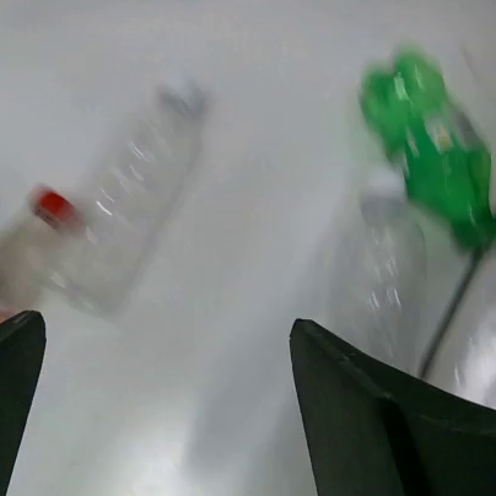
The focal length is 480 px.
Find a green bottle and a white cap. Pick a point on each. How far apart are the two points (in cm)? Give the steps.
Green bottle: at (427, 136), depth ≈ 35.6 cm
White cap: at (179, 90), depth ≈ 45.1 cm
Difference across the image ≈ 19.8 cm
Depth difference = 45.1 - 35.6 = 9.5 cm
Total distance = √(difference across the image² + depth difference²) = √(19.8² + 9.5²) = 22.0 cm
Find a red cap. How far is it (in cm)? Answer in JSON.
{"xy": [52, 204], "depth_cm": 39.4}
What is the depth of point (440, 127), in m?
0.356
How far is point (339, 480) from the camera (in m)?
0.101
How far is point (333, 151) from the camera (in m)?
0.409
